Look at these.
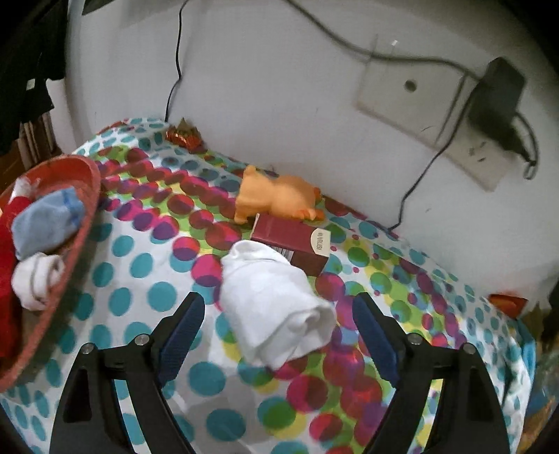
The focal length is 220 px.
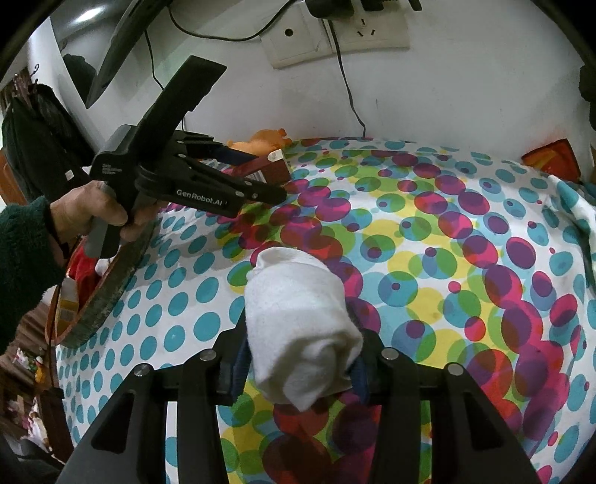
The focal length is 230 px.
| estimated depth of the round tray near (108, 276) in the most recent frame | 0.19 metres |
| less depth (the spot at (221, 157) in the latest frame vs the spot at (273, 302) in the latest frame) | the spot at (273, 302) in the latest frame |
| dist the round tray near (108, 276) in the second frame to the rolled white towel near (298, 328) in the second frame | 0.24 metres |
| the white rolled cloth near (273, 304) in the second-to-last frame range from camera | 0.10 metres |
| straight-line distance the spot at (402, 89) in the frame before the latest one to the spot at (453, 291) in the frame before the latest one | 0.23 metres |
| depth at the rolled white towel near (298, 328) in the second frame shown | 0.08 metres |
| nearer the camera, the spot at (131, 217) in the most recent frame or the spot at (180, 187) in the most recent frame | the spot at (180, 187) in the most recent frame |
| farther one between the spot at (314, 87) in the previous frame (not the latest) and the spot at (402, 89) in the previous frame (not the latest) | the spot at (314, 87) in the previous frame (not the latest) |
